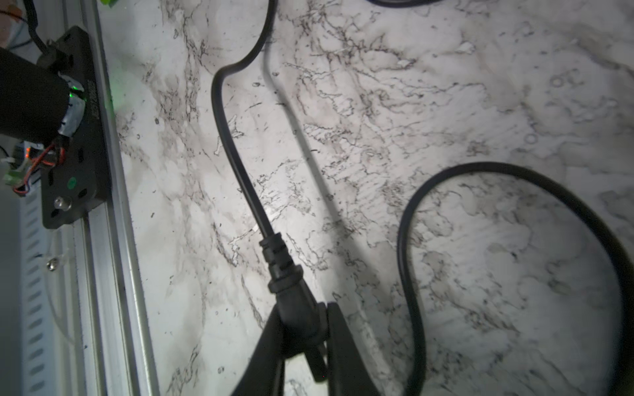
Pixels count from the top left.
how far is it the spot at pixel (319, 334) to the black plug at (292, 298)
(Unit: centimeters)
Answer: Roughly 1.4 centimeters.
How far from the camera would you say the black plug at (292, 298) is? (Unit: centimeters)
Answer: The camera is 7.9 centimeters from the black plug at (292, 298).
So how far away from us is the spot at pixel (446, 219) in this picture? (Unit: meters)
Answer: Around 0.116 meters.
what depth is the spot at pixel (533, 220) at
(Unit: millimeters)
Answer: About 106 millimeters.
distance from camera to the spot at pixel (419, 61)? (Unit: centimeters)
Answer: Approximately 13.6 centimeters.
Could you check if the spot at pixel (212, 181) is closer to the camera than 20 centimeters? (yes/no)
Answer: yes
